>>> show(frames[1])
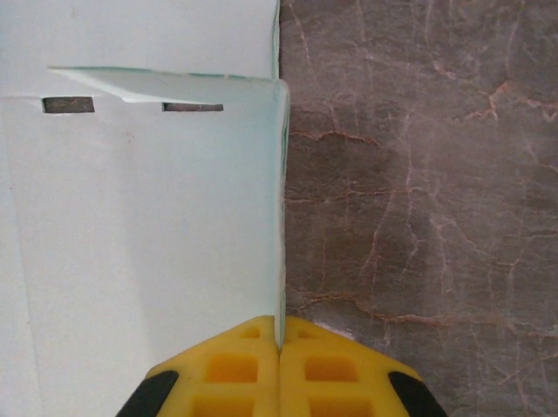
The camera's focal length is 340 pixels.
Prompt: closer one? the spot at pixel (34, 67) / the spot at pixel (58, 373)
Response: The spot at pixel (34, 67)

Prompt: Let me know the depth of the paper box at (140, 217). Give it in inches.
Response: Approx. 4.5 in

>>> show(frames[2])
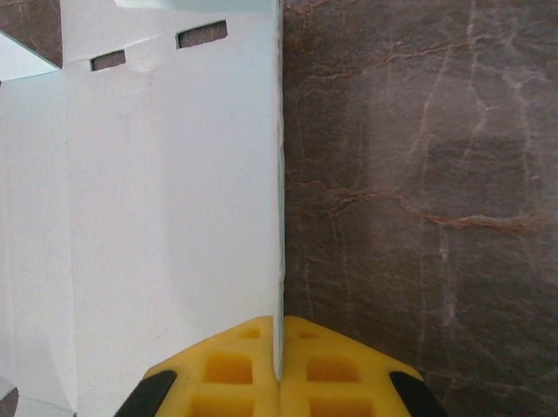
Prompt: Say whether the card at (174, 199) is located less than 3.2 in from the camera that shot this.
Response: No

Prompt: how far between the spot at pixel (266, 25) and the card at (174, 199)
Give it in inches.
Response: Approx. 2.4 in

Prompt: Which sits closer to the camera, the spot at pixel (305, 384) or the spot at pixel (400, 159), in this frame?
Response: The spot at pixel (305, 384)

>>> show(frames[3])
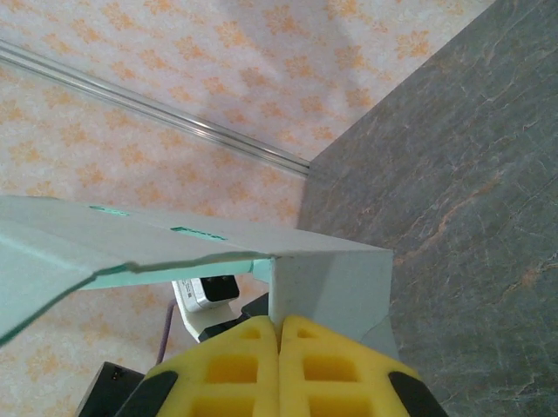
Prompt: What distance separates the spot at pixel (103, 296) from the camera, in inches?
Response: Approx. 25.8 in

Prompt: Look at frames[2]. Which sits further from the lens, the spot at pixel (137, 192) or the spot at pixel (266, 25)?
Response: The spot at pixel (137, 192)

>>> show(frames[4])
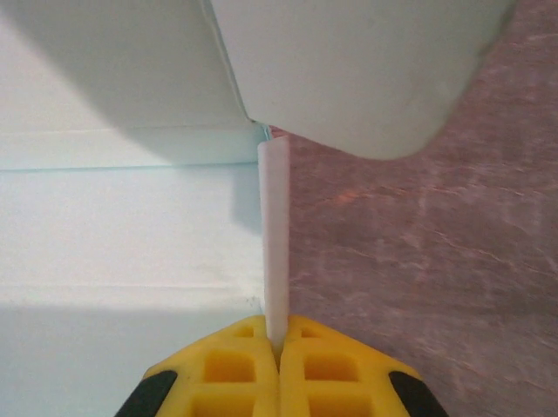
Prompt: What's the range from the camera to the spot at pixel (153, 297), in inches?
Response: Approx. 4.6 in

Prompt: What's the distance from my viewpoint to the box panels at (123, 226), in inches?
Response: Approx. 4.7 in

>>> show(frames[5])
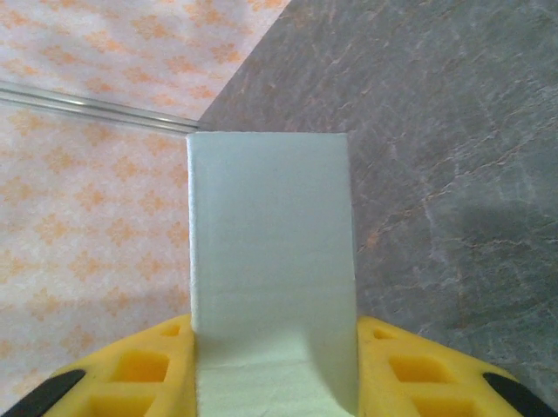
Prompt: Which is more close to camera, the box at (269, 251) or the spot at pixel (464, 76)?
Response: The box at (269, 251)

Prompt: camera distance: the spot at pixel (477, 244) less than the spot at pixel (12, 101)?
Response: Yes

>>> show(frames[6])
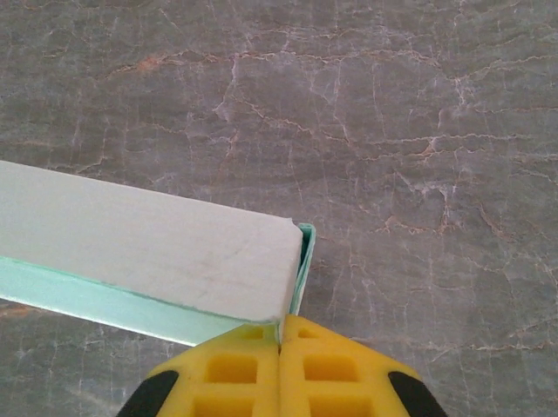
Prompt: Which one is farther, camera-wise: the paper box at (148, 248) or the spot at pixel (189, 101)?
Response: The spot at pixel (189, 101)

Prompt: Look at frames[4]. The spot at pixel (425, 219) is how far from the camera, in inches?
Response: Approx. 9.6 in

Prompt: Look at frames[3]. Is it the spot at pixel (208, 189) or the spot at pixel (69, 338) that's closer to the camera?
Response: The spot at pixel (69, 338)

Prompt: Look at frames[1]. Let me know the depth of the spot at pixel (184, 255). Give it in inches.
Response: Approx. 4.5 in

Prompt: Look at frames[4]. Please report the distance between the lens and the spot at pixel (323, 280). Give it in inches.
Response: Approx. 10.0 in

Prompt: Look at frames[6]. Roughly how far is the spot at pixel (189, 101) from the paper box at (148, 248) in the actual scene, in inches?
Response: Approx. 6.2 in

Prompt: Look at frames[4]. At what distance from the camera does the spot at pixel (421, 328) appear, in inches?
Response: Approx. 8.3 in

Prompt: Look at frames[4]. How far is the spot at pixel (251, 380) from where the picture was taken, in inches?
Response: Approx. 2.8 in

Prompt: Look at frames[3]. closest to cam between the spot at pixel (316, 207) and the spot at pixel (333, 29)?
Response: The spot at pixel (333, 29)

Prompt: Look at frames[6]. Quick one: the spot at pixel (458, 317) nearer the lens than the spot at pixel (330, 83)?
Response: Yes

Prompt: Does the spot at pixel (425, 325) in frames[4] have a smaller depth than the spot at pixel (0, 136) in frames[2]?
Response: No

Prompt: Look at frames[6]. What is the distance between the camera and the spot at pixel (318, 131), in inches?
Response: Approx. 8.5 in

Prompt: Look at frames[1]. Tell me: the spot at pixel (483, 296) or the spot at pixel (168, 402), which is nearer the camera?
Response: The spot at pixel (168, 402)

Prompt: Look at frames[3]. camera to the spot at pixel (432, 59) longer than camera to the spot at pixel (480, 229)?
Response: Yes

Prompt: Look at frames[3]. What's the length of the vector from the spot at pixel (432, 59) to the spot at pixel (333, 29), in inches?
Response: Approx. 6.0 in

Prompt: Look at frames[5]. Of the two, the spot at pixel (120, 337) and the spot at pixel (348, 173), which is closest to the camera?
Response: The spot at pixel (348, 173)

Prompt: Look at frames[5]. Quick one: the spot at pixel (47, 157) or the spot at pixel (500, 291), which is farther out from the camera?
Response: The spot at pixel (47, 157)

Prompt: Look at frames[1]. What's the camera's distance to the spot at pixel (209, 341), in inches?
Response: Approx. 3.0 in

